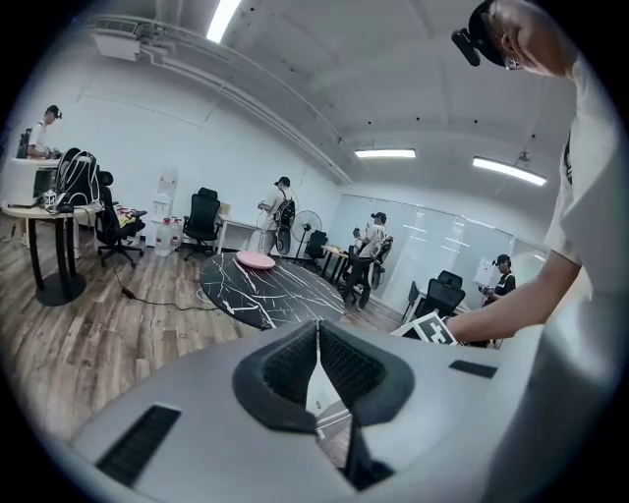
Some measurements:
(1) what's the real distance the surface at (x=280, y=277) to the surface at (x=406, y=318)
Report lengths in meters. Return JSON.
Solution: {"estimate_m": 2.9}
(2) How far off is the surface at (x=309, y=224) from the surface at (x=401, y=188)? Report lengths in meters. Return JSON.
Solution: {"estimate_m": 2.4}
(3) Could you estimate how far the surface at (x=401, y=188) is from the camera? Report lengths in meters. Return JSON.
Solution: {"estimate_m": 3.1}
